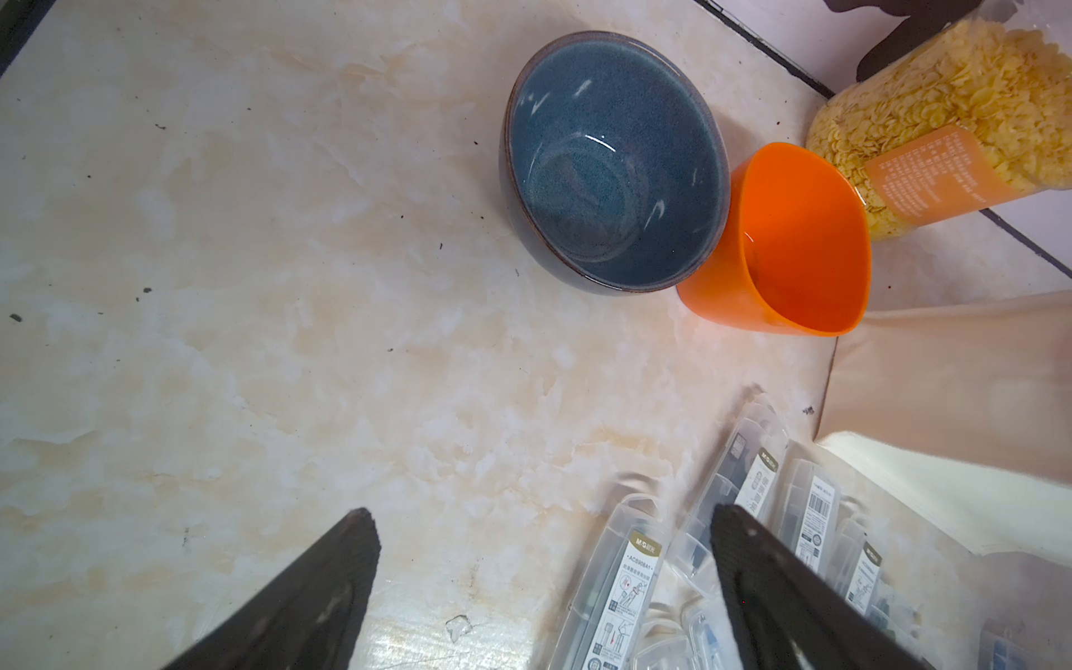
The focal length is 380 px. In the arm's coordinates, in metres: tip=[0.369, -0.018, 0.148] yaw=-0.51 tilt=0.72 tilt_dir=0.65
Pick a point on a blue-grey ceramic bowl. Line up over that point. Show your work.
Blue-grey ceramic bowl: pixel (612, 157)
Spot straight below the gripper: (466, 455)
Gap right in the picture ≈ 0.093 m
Gap up in the picture ≈ 0.187 m
Picture right, in the arm's axes = (cos(yaw), sin(yaw)) = (cos(-0.51), sin(-0.51)) = (0.873, -0.488)
Picture up, in the arm's axes = (-sin(yaw), cos(yaw)) = (0.488, 0.873)
Move = gap right × picture right + gap up × picture up = 0.093 × (0.873, -0.488) + 0.187 × (0.488, 0.873) = (0.172, 0.118) m
New position = tip + move = (0.369, -0.018) + (0.172, 0.118) = (0.541, 0.100) m
Distance to move = √(0.172² + 0.118²) = 0.209 m
Lined up to begin with (within 0.02 m)? 0.209 ≥ 0.02, so no
